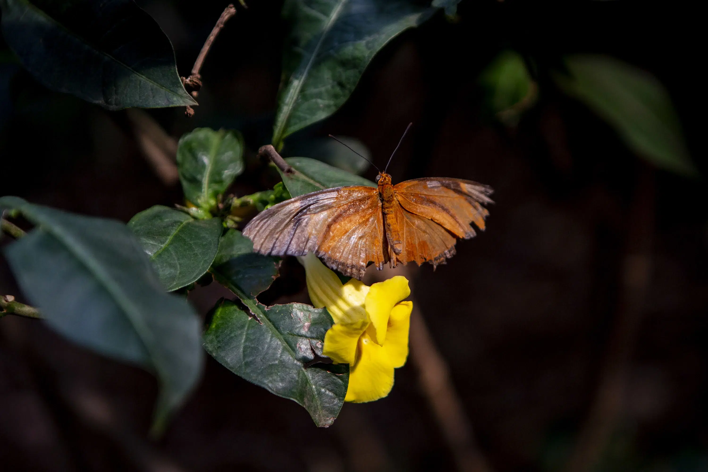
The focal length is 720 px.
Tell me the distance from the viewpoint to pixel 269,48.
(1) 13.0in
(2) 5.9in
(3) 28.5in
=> (1)
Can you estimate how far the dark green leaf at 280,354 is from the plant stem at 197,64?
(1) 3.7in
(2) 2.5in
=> (1)
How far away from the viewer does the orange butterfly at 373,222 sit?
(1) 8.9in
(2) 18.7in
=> (1)
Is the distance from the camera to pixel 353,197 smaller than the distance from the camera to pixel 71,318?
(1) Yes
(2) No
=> (2)
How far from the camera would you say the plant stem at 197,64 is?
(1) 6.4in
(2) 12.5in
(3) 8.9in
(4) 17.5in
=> (3)
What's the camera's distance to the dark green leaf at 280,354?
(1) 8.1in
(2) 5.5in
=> (1)
